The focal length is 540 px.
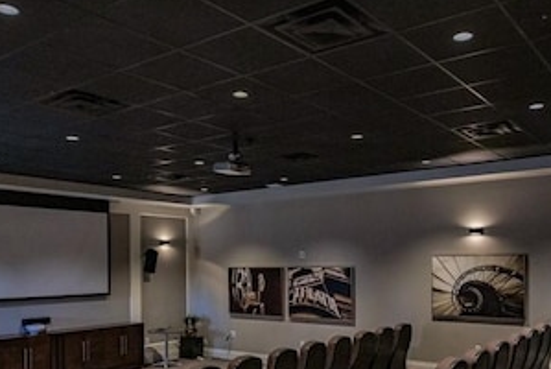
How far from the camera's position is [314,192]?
1017 centimetres

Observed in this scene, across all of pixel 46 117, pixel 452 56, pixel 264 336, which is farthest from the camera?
pixel 264 336

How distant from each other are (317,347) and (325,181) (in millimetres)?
4417

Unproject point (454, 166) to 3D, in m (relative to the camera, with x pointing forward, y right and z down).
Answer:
(8.33, 2.77, -0.24)

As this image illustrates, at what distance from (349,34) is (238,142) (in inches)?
125

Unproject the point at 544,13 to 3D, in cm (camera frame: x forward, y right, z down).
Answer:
(337, 163, -101)

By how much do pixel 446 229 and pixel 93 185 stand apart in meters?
6.13

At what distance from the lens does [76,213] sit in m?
9.76

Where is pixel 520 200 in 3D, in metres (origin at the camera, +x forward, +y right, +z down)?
(8.07, 3.72, 0.26)

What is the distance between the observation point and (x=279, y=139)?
21.5 ft

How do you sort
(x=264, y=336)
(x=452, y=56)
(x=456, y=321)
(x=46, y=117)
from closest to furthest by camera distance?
(x=452, y=56)
(x=46, y=117)
(x=456, y=321)
(x=264, y=336)

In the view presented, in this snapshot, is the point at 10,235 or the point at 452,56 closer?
the point at 452,56

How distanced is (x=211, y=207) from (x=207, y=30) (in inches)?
325

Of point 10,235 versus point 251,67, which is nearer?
point 251,67

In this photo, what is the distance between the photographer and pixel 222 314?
1114 cm

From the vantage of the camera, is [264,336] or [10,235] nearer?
[10,235]

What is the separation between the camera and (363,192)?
965 centimetres

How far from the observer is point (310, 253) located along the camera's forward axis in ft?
33.1

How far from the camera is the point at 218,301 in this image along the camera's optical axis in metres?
11.3

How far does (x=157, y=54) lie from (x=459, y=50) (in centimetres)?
213

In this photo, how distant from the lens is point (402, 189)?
924cm

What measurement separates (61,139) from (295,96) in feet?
10.1

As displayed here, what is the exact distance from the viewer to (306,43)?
3.83 meters
